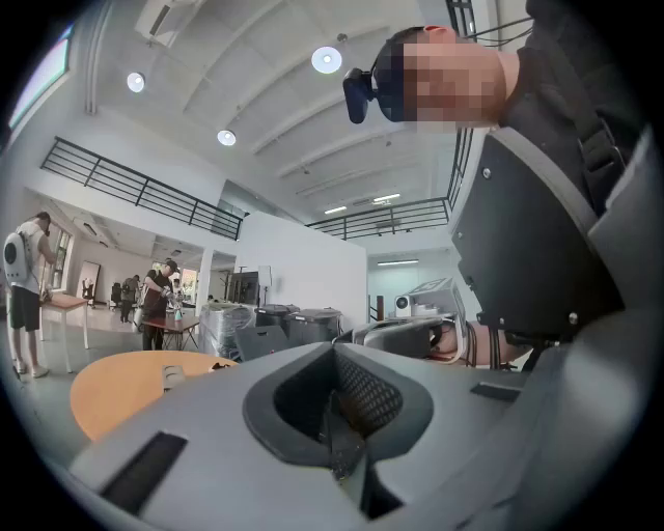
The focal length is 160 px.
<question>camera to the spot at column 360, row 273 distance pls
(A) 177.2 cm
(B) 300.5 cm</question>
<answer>B</answer>
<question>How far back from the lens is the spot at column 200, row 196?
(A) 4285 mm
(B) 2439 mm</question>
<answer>A</answer>
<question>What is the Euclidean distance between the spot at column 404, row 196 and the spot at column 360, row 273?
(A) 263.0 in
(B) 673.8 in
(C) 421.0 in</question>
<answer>A</answer>
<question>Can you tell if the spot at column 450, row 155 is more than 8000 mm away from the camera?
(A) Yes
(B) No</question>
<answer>B</answer>
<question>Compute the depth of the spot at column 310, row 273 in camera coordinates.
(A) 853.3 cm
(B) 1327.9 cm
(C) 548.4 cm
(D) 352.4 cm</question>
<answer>D</answer>
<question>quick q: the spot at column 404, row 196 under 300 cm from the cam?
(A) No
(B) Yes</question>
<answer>A</answer>
